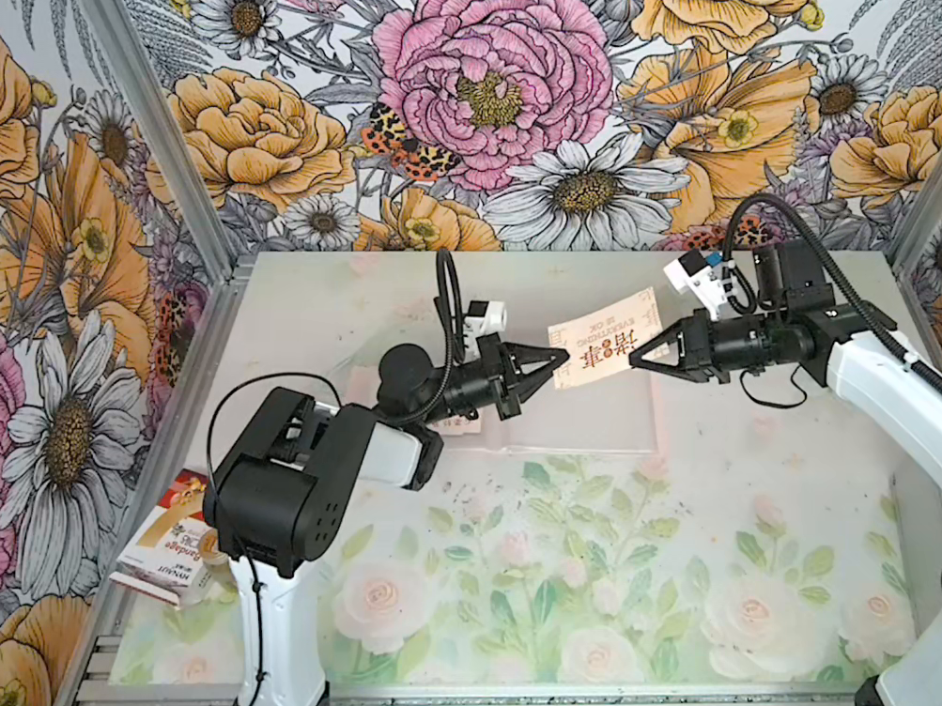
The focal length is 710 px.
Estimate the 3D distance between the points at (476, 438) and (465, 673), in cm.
30.0
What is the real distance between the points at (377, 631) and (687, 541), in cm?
40.2
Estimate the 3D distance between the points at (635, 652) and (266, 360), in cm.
68.1
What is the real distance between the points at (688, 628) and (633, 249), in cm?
65.6
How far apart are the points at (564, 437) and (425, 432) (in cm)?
26.3
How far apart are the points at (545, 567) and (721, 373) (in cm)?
33.7
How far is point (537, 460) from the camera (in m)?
0.991
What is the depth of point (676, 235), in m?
1.255
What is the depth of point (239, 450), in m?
0.567
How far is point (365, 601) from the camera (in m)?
0.868
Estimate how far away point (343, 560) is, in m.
0.901
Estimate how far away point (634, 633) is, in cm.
84.5
